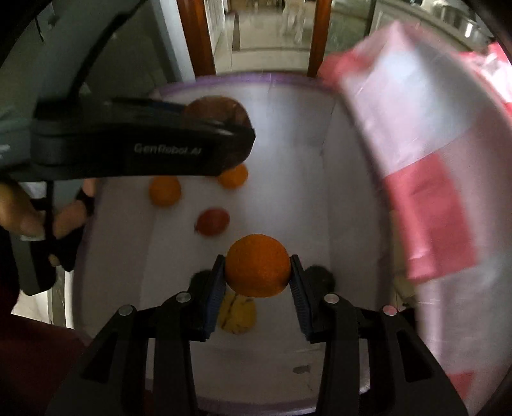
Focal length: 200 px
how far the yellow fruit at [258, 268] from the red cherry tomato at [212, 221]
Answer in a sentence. The segment joining the yellow fruit at [258, 268] and the red cherry tomato at [212, 221] has a length of 13.2 cm.
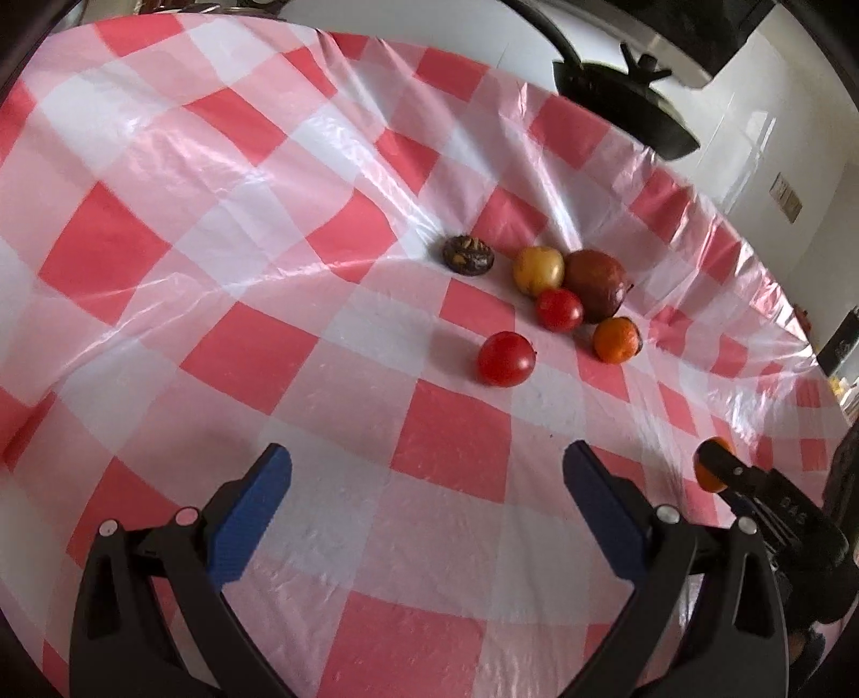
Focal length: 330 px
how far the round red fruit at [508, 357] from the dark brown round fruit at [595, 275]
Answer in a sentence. The segment joining the round red fruit at [508, 357] and the dark brown round fruit at [595, 275] has a length of 12.9 cm.
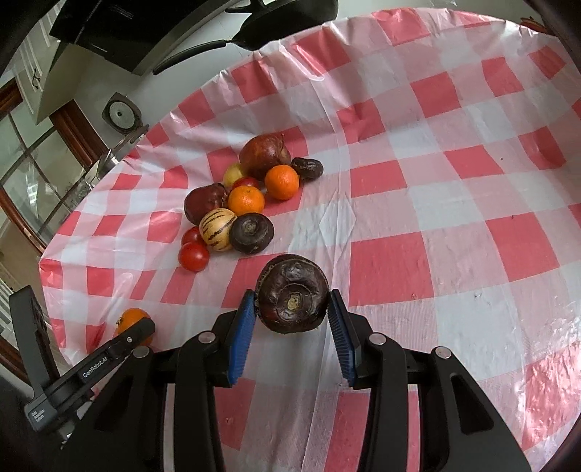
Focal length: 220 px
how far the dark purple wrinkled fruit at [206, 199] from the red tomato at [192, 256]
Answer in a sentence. The segment joining the dark purple wrinkled fruit at [206, 199] and the red tomato at [192, 256] has a length of 7.3 cm.
